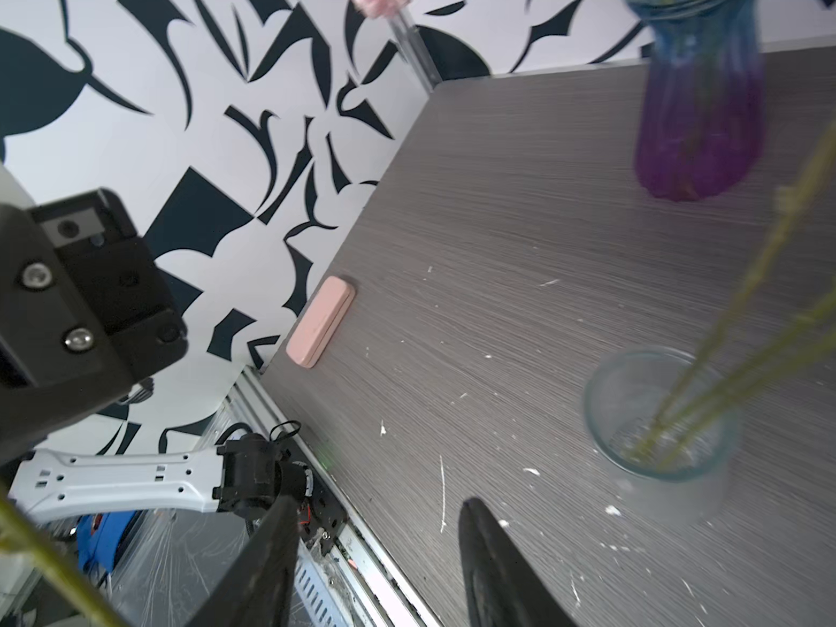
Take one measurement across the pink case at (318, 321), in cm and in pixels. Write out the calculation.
Actual size ≈ 16.3 cm
Opposite edges: (295, 362), (343, 280)
Size in the image = √((343 − 295)² + (362 − 280)²) = 95 px
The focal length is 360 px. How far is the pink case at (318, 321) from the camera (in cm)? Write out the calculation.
Distance = focal length × actual size / size in the image = 360 × 16.3 / 95 = 61.8 cm
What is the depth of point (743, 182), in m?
0.377
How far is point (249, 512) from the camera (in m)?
0.454
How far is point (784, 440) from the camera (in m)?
0.290
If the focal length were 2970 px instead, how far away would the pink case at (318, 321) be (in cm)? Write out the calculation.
Distance = focal length × actual size / size in the image = 2970 × 16.3 / 95 = 509.6 cm
